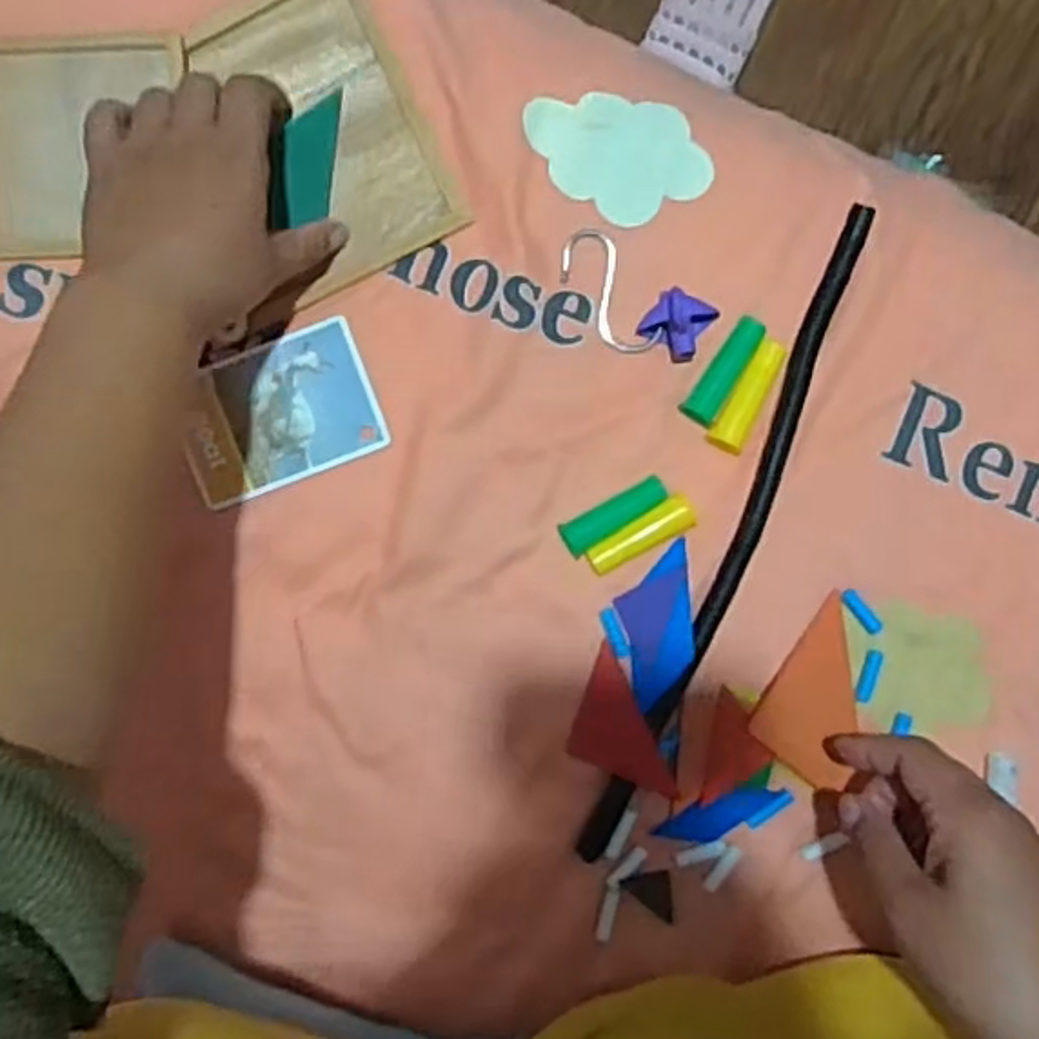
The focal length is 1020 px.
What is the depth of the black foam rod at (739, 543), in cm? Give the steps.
Opposite edges: (874, 210), (596, 859)
Physical size ~ 35.1 cm
Apparent size = sqrt((874 - 596)**2 + (859 - 210)**2) = 706 px
Depth = focal length * physical size / apparent size = 1020 * 35.1 / 706 = 50.7 cm
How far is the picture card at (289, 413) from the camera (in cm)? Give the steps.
Opposite edges: (189, 456), (373, 387)
Physical size ~ 9.9 cm
Apparent size = sqrt((373 - 189)**2 + (456 - 387)**2) = 197 px
Depth = focal length * physical size / apparent size = 1020 * 9.9 / 197 = 51.3 cm
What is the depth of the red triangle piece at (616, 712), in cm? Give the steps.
Opposite edges: (601, 645), (672, 798)
Physical size ~ 8.5 cm
Apparent size = sqrt((672 - 601)**2 + (798 - 645)**2) = 169 px
Depth = focal length * physical size / apparent size = 1020 * 8.5 / 169 = 51.3 cm
